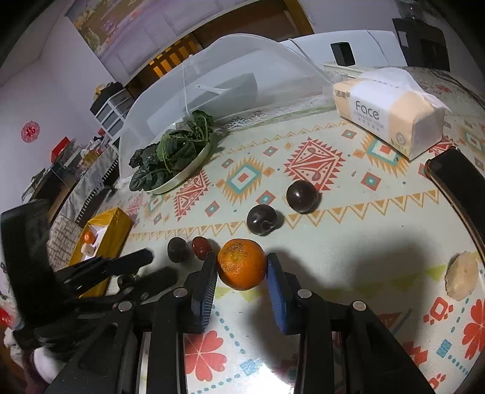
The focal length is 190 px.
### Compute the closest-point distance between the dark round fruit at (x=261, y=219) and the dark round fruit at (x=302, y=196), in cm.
1.4

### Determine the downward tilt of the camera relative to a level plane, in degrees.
40

